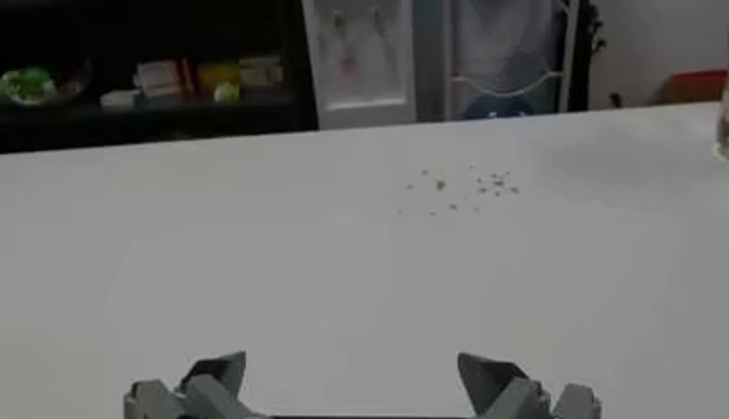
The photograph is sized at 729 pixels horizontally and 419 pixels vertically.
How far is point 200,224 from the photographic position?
21.11 inches

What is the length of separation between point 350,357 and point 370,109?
1.389 m

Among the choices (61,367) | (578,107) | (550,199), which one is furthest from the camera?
(578,107)

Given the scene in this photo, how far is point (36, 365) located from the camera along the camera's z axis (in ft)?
1.269

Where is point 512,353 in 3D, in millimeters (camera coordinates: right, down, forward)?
(95, 94, 363)

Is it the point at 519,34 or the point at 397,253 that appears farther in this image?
the point at 519,34

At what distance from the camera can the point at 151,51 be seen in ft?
6.553

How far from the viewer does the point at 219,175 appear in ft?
2.049

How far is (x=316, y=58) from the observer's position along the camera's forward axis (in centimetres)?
163.1

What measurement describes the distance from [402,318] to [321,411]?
0.096m

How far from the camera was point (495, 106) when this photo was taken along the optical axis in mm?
1759

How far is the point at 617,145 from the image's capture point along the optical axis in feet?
1.948

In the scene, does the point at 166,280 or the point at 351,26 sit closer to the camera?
the point at 166,280

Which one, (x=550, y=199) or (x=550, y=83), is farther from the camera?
(x=550, y=83)

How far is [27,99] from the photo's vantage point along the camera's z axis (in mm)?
1865

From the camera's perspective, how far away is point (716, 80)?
1.901m

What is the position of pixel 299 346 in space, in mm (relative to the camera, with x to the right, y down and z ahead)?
(-46, 96, 384)

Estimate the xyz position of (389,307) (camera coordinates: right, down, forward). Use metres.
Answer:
(0.017, 0.073, 0.411)

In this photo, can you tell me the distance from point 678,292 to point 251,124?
1884 mm

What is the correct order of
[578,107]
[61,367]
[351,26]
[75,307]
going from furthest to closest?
[578,107] → [351,26] → [75,307] → [61,367]

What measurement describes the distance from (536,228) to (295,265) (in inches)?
8.13

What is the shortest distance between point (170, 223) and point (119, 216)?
0.221 ft

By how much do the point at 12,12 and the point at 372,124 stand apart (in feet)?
4.600
